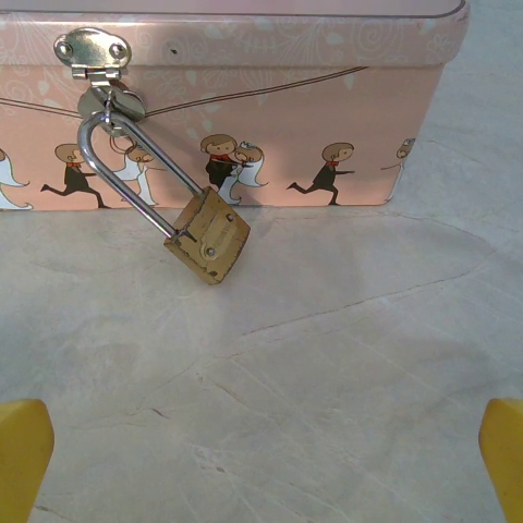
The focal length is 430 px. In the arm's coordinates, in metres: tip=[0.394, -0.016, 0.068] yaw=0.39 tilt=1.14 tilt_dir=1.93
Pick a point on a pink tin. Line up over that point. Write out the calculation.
Pink tin: pixel (301, 108)
Going straight down, the gripper lands at: (256, 478)
Offset right in the picture ≈ 0.015 m
Offset up in the picture ≈ 0.110 m
Picture right, in the arm's axes = (cos(yaw), sin(yaw)) = (cos(0.39), sin(0.39)) = (0.925, 0.380)
Picture up, in the arm's axes = (-sin(yaw), cos(yaw)) = (-0.380, 0.925)
Move = offset right × picture right + offset up × picture up = 0.015 × (0.925, 0.380) + 0.110 × (-0.380, 0.925) = (-0.028, 0.107) m
Goal = tip + move = (0.394, -0.016) + (-0.028, 0.107) = (0.366, 0.091) m
Length of the move = √((-0.028)² + 0.107²) = 0.111 m
Already lined up (within 0.02 m)? 0.111 ≥ 0.02, so no
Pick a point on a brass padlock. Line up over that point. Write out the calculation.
Brass padlock: pixel (209, 236)
Going straight down, the gripper lands at: (256, 478)
Offset right in the picture ≈ -0.018 m
Offset up in the picture ≈ 0.079 m
Picture right, in the arm's axes = (cos(yaw), sin(yaw)) = (cos(0.39), sin(0.39)) = (0.925, 0.380)
Picture up, in the arm's axes = (-sin(yaw), cos(yaw)) = (-0.380, 0.925)
Move = offset right × picture right + offset up × picture up = -0.018 × (0.925, 0.380) + 0.079 × (-0.380, 0.925) = (-0.047, 0.066) m
Goal = tip + move = (0.394, -0.016) + (-0.047, 0.066) = (0.347, 0.050) m
Length of the move = √((-0.047)² + 0.066²) = 0.081 m
Already lined up (within 0.02 m)? 0.081 ≥ 0.02, so no
